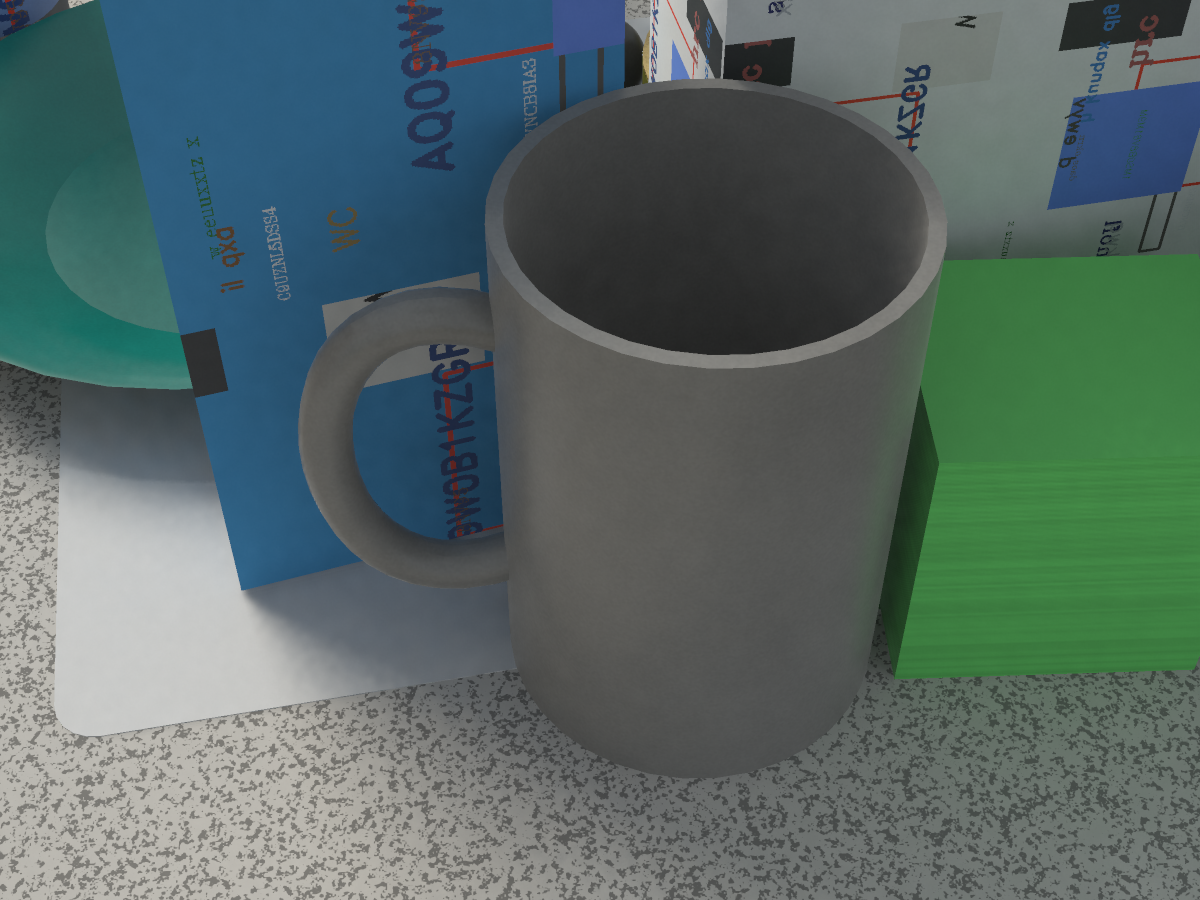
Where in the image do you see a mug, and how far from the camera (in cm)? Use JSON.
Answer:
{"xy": [661, 467], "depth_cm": 27.5}

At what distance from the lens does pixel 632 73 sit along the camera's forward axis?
482 millimetres

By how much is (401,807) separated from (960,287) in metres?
0.151

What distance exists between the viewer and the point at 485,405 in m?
0.355

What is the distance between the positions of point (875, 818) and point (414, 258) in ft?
0.460

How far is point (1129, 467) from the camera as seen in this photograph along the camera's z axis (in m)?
0.311

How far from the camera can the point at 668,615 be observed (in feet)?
0.993

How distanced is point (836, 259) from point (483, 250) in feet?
0.220

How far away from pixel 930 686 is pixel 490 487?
0.338ft

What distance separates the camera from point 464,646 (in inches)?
14.24

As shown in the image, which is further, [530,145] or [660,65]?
[660,65]

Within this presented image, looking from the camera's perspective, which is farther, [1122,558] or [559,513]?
[1122,558]

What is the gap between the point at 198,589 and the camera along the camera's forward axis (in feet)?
1.222

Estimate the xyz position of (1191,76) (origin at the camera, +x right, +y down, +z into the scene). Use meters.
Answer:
(0.117, -0.074, 0.337)

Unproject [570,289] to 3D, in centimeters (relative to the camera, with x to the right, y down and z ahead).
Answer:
(-0.6, -3.1, 33.0)

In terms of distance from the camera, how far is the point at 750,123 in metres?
0.313

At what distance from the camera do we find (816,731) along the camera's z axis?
0.342 m
